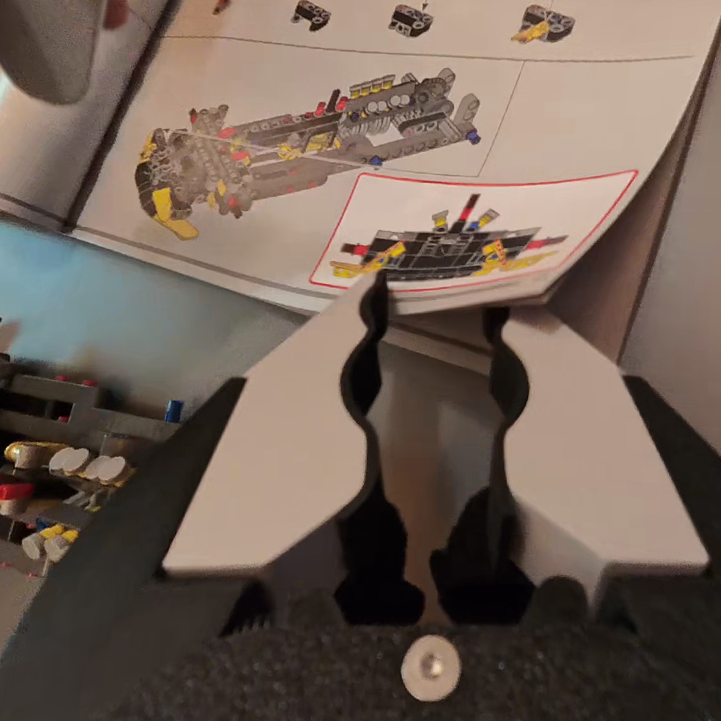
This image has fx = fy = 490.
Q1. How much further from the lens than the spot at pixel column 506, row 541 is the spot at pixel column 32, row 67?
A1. about 72 millimeters

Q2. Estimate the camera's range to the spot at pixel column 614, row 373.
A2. about 88 millimeters

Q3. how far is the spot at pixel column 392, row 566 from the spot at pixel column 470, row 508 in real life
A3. about 31 millimeters

